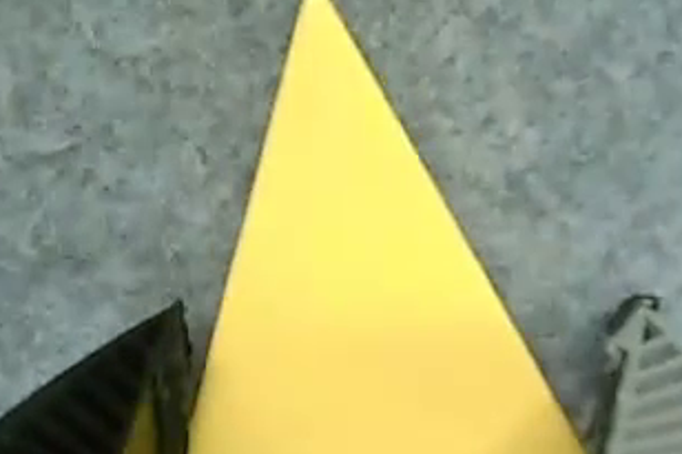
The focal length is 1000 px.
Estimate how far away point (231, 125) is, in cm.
12.0
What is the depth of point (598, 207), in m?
0.117
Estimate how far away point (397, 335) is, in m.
0.120
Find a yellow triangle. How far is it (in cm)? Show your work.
Pixel: (386, 450)
Endpoints: (211, 350), (579, 447)
Span in pixels = sqrt((579 - 211)^2 + (447 - 350)^2) = 381 px
True span: about 4.5 cm
Depth = focal length * true span / span in pixels = 1000 * 4.5 / 381 = 11.8 cm
